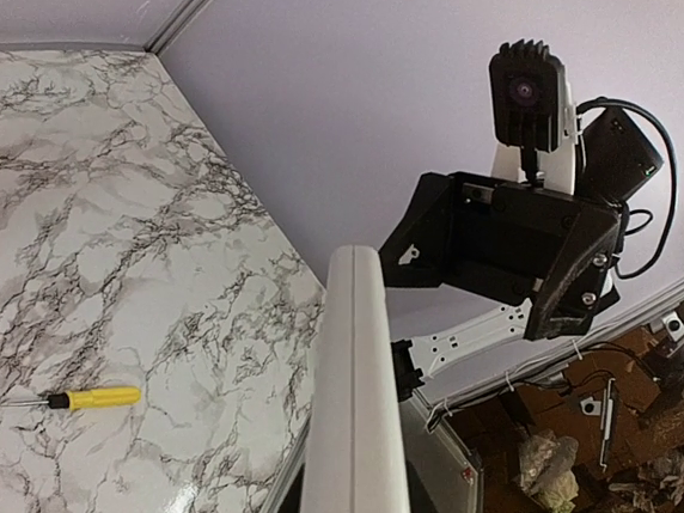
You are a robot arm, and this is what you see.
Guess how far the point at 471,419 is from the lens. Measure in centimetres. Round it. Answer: About 215 cm.
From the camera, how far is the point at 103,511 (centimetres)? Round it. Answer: About 27 cm.
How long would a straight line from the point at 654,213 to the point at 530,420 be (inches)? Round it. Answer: About 74 in.
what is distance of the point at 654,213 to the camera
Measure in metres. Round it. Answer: About 0.58 m.
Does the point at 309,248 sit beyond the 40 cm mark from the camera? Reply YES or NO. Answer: YES.
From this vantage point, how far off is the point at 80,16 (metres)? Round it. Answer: About 0.50 m.
